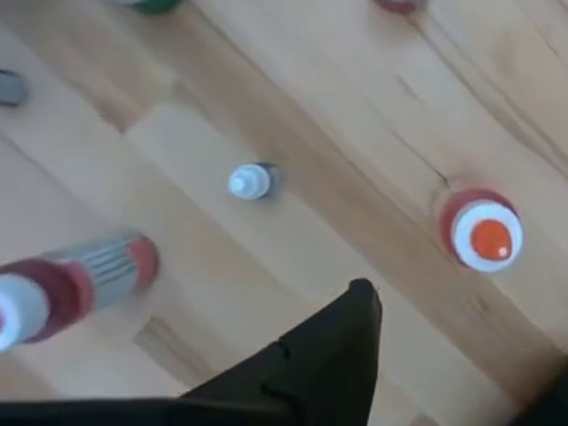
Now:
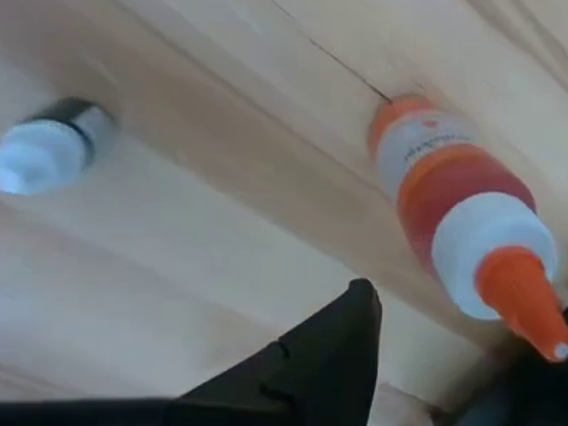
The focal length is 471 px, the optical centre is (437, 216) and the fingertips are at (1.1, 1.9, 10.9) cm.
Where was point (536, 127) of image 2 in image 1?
[552, 209]
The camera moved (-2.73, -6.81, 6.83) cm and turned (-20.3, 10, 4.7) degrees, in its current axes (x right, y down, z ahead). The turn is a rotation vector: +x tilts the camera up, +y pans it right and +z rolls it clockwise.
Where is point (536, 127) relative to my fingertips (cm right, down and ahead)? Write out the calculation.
In image 1: (552, 209)
Lens distortion: small
Corrected for the turn = (552, 209) rotated by (20.3, -10, -4.7) degrees = (464, 29)
Disparity in y = 29 − 127 = -98 px
Pixels from centre = 29 − 216 = -187 px
Depth = (focal length × move down − pixels from centre × move ahead) ÷ disparity = (471 × (-6.81) − (-187) × 6.83) ÷ (-98) = (-3207.51 − (-1277.21)) ÷ (-98) = -1930.3 ÷ (-98) = 19.7 cm
Right of the camera = (x − centre x) × depth ÷ focal length = (536 − 437) × 19.7 ÷ 471 = 4.1 cm
Down from the camera = (y − centre y) × depth ÷ focal length = (127 − 216) × 19.7 ÷ 471 = -3.7 cm
Offset = (right, down, depth) − fingertips = (4.1, -3.7, 19.7) − (1.1, 1.9, 10.9) = (3.0, -5.6, 8.8) cm
Would the fingertips close on that exact spot? no
